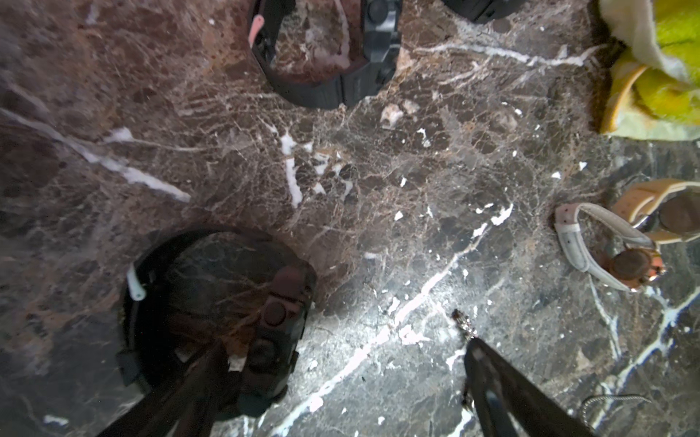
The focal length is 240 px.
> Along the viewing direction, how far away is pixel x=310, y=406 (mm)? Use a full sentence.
From the look of it, pixel x=310, y=406 is 137mm from the camera.
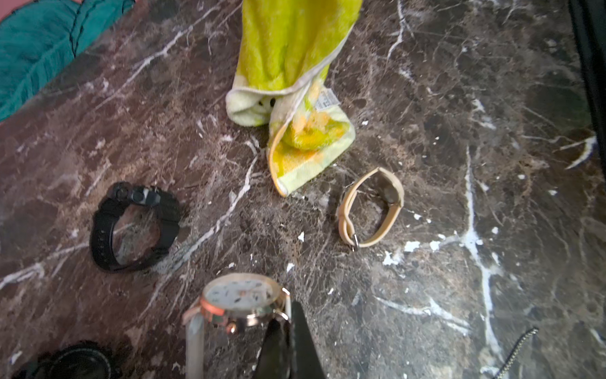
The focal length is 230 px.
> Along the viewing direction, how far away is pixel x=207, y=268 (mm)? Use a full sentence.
From the look of it, pixel x=207, y=268 is 210mm from the camera.
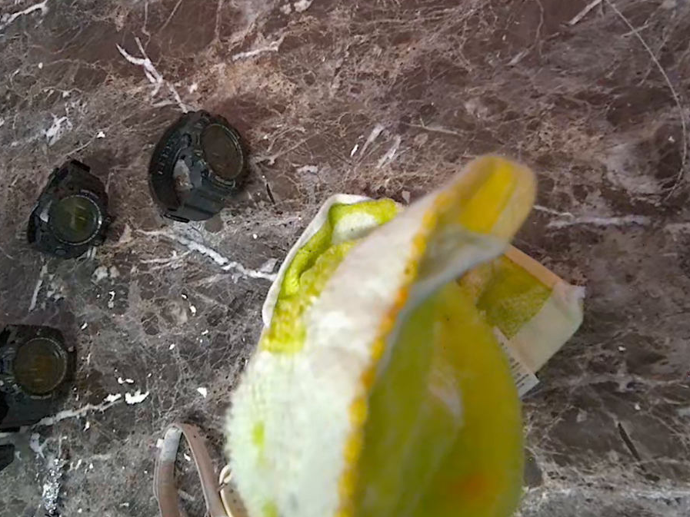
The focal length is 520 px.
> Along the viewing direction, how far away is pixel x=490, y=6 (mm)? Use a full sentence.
From the look of it, pixel x=490, y=6 is 333mm from the camera.
